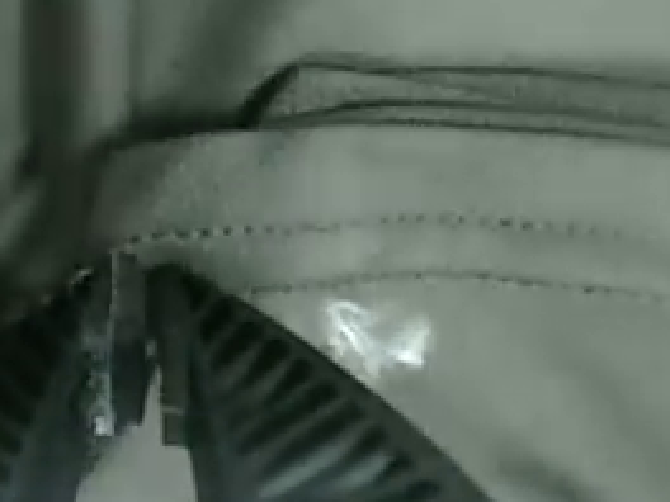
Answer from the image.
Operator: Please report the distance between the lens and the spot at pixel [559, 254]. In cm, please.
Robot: Around 14.2 cm.
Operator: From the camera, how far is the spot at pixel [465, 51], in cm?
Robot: Estimated at 13.4 cm.
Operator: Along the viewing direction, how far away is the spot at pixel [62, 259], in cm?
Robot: Maybe 13.5 cm.
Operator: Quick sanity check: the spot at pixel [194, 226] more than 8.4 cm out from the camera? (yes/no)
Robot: yes
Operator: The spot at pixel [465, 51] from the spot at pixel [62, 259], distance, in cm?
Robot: Around 5.4 cm.
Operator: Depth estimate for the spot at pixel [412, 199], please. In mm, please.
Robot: It's 137 mm away.
